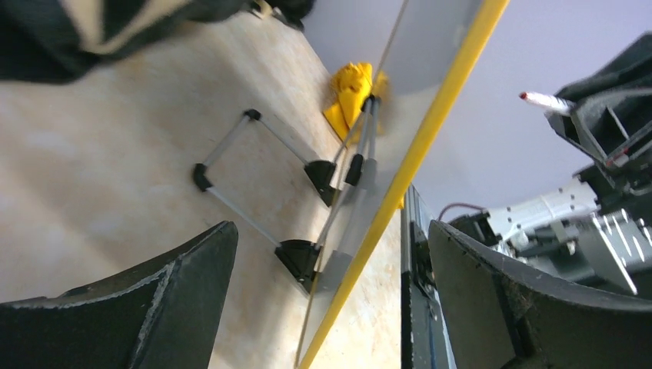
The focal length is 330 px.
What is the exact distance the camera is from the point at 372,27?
0.781m

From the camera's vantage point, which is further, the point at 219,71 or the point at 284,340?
the point at 219,71

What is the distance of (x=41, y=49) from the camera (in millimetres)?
197

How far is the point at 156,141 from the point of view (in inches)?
10.20

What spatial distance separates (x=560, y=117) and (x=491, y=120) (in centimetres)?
61.3

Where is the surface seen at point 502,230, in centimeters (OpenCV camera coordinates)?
(31.1, 8.3, 60.2)

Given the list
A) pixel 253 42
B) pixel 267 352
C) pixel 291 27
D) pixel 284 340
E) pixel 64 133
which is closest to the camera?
pixel 64 133

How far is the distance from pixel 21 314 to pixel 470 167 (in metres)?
0.958

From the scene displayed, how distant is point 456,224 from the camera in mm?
628

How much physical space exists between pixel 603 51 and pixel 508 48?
0.194m

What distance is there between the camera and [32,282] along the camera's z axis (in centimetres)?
15.8

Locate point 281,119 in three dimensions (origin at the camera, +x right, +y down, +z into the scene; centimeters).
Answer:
(-7.0, -9.0, 46.0)

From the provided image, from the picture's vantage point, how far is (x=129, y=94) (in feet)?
0.848

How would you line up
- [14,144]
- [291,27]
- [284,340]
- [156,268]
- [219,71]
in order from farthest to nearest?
[291,27] → [219,71] → [284,340] → [14,144] → [156,268]

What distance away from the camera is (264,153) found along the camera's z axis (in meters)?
0.384

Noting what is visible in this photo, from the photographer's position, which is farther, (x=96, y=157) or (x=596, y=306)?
(x=96, y=157)

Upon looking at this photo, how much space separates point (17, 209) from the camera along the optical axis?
165 millimetres

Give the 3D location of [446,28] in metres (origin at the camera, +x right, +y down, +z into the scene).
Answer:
(0.049, -0.067, 0.140)

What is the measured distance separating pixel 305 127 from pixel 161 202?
1.017ft

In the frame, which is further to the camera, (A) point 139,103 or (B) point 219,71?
(B) point 219,71

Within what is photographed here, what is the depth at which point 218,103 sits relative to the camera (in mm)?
354

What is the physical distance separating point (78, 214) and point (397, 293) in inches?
17.57

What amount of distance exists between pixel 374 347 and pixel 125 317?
0.377m
